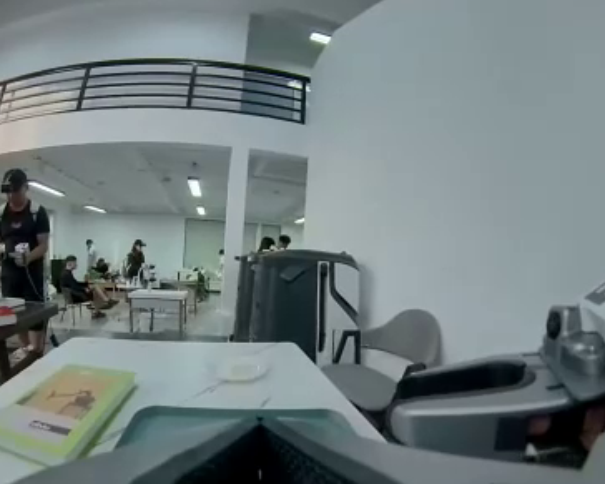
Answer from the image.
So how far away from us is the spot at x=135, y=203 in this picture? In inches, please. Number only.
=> 177.5
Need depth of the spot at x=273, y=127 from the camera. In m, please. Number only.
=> 3.146
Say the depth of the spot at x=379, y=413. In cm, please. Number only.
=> 90.8
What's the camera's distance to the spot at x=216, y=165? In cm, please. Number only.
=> 395.8
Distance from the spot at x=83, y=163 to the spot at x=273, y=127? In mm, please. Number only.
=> 3014
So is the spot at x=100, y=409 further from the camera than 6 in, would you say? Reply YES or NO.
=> YES
